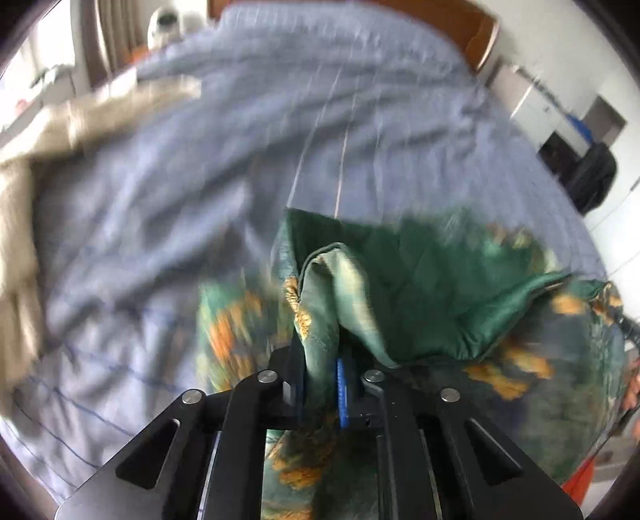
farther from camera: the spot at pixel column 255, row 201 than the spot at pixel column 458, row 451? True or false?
true

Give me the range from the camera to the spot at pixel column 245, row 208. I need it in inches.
8.8

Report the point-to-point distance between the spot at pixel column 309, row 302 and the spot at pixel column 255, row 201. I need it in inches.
6.3

